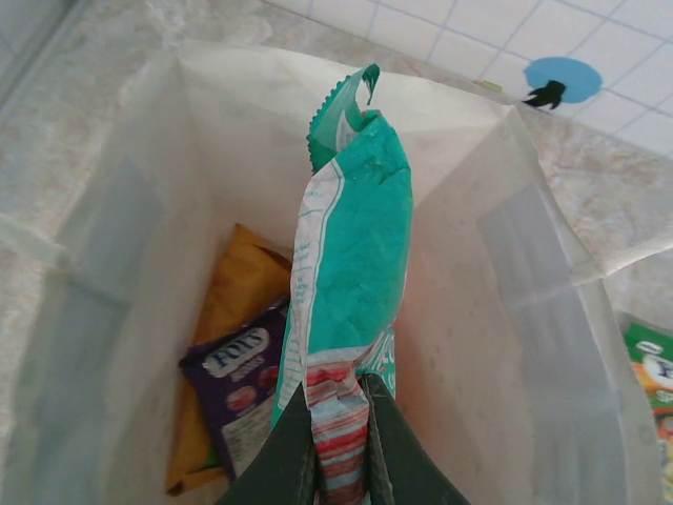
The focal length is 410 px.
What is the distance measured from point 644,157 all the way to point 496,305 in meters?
0.459

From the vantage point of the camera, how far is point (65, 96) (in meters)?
0.396

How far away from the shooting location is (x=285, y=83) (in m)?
0.135

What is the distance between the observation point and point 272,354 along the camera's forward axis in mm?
250

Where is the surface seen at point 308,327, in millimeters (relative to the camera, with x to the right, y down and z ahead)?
(-5, 15, 82)

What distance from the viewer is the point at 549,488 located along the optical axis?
165 millimetres

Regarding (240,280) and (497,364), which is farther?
(240,280)

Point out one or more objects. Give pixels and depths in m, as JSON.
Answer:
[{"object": "teal snack", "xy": [352, 231], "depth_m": 0.086}, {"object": "purple packet", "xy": [237, 384], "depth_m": 0.229}]

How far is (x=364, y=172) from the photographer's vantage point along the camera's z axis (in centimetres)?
9.0

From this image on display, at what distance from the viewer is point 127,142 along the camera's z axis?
0.415 ft

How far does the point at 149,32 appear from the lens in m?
0.433

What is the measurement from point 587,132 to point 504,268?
1.391 feet

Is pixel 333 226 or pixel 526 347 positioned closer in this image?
pixel 333 226

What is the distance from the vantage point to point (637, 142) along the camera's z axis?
529 mm

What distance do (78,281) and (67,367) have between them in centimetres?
2.5

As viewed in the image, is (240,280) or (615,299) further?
(615,299)

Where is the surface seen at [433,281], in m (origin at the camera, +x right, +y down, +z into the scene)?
(0.058, 0.016, 0.244)

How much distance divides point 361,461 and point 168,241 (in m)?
0.138
